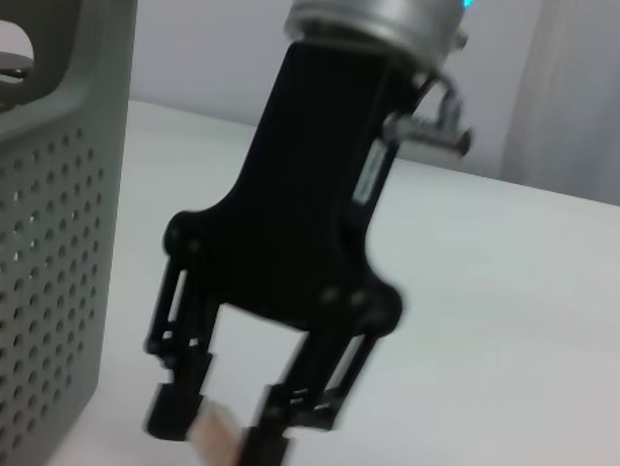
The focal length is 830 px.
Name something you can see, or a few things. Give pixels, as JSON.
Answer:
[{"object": "pale block", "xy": [217, 440]}]

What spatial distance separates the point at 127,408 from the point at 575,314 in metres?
0.306

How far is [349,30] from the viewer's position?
0.249m

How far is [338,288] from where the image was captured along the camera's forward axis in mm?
245

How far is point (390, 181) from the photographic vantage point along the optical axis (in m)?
0.741

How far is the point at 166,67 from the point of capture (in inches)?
33.63

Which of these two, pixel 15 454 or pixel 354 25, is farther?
pixel 15 454

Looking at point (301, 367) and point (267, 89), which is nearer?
point (301, 367)

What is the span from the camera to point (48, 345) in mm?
294

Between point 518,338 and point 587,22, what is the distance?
0.403 m

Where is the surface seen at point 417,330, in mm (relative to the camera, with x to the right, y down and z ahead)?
(63, 57, 490)

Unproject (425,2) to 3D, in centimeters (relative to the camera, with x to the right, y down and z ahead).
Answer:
(3.4, -6.8, 24.9)

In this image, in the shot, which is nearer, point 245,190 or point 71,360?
point 245,190

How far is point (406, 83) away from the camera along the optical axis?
25.6 cm

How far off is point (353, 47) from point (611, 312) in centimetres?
37.1

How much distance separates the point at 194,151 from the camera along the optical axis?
2.409ft

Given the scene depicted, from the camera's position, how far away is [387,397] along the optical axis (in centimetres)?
42.0

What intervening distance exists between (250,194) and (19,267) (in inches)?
3.03
